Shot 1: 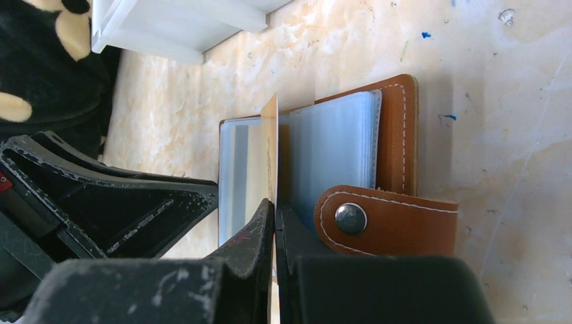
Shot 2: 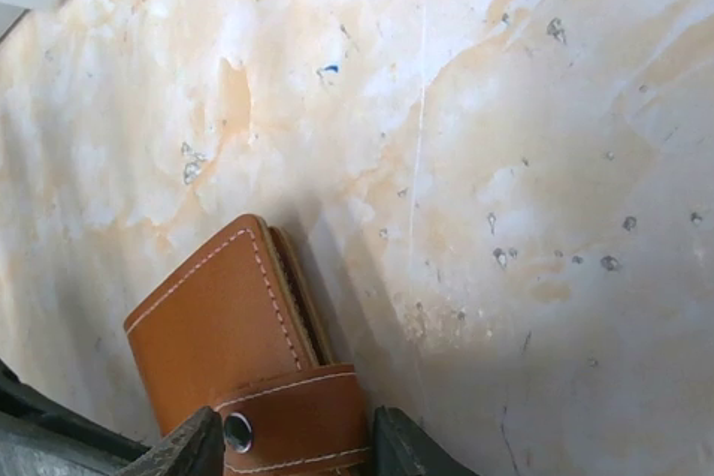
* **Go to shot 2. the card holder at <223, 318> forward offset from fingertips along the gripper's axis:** 3 centimeters.
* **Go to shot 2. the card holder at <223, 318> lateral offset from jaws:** 2 centimeters left.
